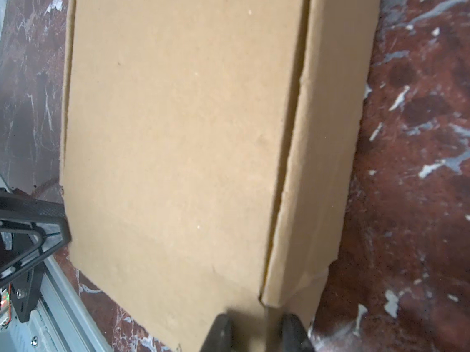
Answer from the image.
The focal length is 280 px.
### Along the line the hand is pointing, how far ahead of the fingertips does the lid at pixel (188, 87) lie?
4.1 centimeters.

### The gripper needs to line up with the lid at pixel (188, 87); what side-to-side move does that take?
2.2 centimeters to the left.

